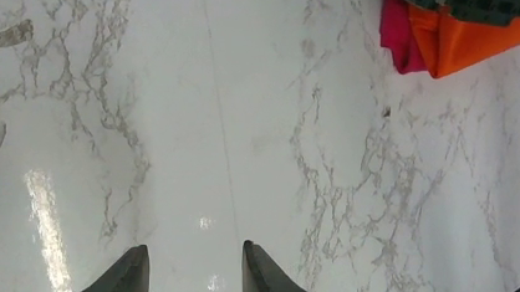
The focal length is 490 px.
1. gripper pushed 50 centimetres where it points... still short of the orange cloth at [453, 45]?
No.
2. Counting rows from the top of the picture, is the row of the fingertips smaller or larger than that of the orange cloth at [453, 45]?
Larger.
